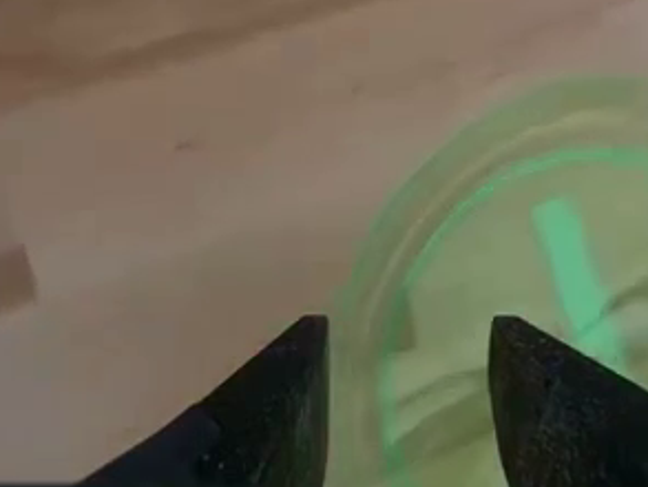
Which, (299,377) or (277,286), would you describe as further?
(277,286)

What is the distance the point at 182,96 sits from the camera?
159mm

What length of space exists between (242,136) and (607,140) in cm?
9.2

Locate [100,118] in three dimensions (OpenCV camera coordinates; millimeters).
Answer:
(-48, -27, 156)

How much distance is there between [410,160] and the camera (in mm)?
169

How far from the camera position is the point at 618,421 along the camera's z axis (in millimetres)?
70

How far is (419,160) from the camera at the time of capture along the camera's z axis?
0.557 feet

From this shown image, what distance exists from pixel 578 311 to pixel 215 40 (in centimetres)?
11.1

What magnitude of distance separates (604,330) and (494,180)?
0.163ft

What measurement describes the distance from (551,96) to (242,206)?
81mm

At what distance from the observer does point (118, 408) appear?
16.2 centimetres

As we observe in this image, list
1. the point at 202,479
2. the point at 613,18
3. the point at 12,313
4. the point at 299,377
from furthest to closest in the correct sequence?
the point at 613,18, the point at 12,313, the point at 299,377, the point at 202,479

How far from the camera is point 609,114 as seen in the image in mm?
179

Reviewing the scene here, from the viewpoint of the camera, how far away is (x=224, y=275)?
0.16 meters

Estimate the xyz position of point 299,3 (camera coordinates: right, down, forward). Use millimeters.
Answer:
(-5, -55, 162)

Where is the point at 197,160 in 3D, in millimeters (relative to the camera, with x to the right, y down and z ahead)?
(-28, -18, 161)

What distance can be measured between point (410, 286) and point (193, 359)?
53 mm

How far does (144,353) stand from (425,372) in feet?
0.22

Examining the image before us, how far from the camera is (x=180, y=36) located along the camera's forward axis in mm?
158

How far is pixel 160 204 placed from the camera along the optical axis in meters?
0.16

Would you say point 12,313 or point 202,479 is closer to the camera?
point 202,479

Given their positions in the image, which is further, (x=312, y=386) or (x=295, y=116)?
(x=295, y=116)

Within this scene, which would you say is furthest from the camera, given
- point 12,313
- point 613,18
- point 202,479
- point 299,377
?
point 613,18
